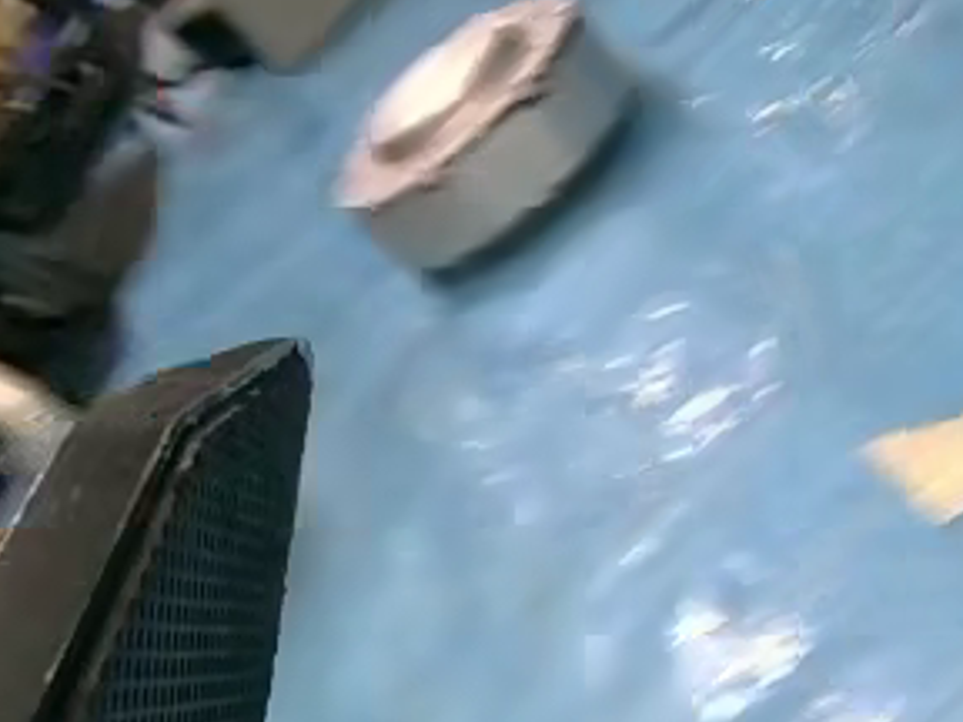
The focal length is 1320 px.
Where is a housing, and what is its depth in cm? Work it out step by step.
Pixel: (489, 125)
Endpoints: (368, 230), (598, 36)
Apparent span = √((598 − 368)² + (230 − 36)²) = 301 px
True span ≈ 8.5 cm
Distance = focal length × true span / apparent span = 1320 × 8.5 / 301 = 37.3 cm
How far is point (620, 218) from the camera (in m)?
0.36
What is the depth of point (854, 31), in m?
0.34
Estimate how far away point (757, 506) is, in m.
0.24
